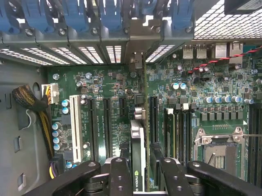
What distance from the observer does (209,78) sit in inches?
8.31

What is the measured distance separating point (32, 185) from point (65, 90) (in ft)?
0.376

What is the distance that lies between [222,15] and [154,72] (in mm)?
108

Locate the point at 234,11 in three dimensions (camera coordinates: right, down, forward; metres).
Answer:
(0.056, -0.048, 0.087)

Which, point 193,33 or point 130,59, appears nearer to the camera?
point 193,33

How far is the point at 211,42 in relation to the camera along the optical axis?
189 millimetres

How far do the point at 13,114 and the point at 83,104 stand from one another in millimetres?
77

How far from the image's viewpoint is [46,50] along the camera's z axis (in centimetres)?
12.3

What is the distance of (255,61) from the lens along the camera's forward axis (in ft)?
0.737

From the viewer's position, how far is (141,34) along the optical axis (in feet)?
0.334

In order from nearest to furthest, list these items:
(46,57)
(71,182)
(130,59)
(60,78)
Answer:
1. (71,182)
2. (46,57)
3. (130,59)
4. (60,78)

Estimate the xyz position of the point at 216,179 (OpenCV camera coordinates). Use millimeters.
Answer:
(42, 39, 79)

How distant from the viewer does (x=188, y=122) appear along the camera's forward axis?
222 millimetres

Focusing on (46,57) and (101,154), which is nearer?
(46,57)

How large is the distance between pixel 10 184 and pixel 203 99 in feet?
0.777

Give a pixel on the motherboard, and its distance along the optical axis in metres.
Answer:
(115, 85), 0.214 metres

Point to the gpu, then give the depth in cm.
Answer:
(138, 139), 13.7 cm

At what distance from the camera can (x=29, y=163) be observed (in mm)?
173

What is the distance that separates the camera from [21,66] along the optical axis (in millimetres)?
163
